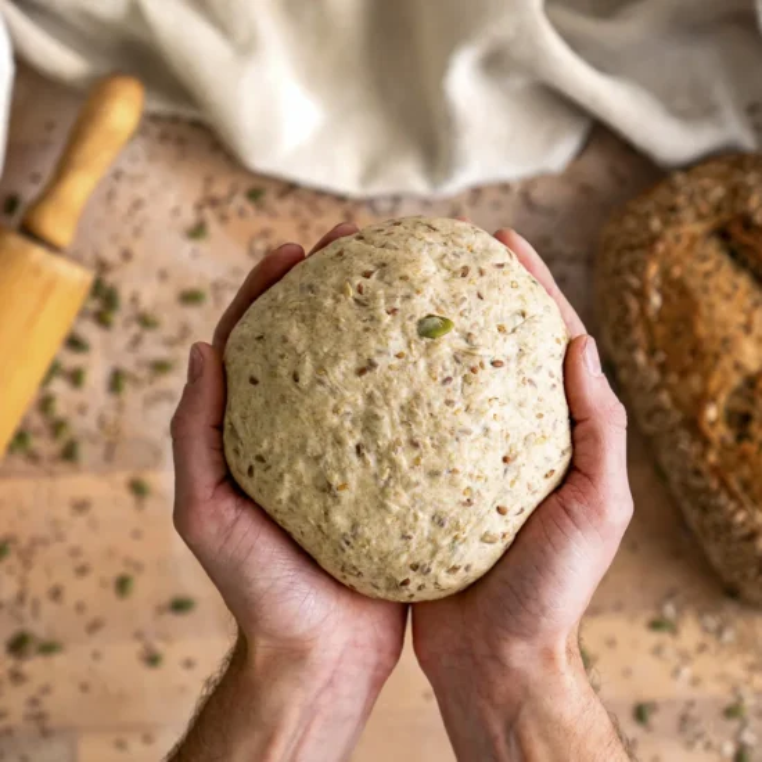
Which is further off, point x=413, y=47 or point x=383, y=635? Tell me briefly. That would be point x=413, y=47.
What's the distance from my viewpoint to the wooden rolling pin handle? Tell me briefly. 70.0 cm.
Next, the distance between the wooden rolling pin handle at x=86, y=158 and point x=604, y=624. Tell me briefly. Approximately 39.0 cm.
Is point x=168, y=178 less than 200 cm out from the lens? yes
